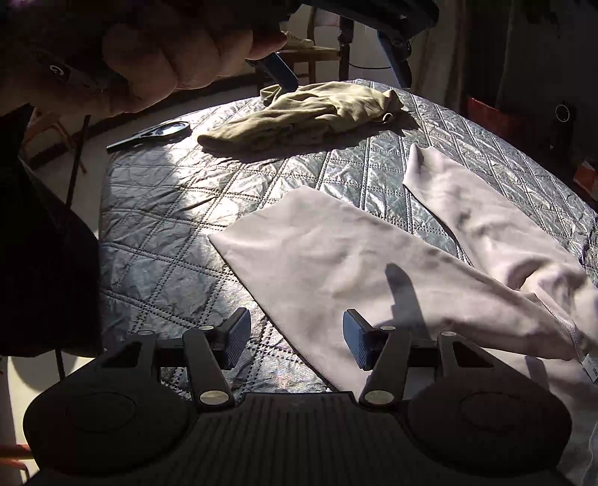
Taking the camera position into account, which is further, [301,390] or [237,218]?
[237,218]

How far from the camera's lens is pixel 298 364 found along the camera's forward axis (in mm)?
171

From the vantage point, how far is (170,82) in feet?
0.305

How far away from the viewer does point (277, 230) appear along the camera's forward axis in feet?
0.831

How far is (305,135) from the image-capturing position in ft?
1.213

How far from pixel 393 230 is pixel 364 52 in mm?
1237

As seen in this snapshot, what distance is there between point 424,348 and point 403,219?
0.656 feet

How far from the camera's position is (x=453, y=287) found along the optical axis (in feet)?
0.647

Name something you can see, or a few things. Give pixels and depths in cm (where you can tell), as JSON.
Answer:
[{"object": "magnifying glass", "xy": [157, 135]}, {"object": "quilted bed cover", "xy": [157, 224], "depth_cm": 26.8}, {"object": "pale grey garment", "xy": [392, 261], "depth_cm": 22.4}]

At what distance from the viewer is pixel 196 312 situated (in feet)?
0.650

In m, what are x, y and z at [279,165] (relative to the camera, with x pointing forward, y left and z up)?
(0.334, 0.024, 0.107)

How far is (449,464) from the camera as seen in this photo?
0.111 feet

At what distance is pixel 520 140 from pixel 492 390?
3.611 feet

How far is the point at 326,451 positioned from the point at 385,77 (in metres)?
1.340

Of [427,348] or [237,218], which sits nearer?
[427,348]

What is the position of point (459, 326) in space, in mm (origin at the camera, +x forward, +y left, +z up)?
(170, -114, -53)

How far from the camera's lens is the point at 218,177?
31.8 centimetres

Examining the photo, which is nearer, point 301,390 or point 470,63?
point 301,390
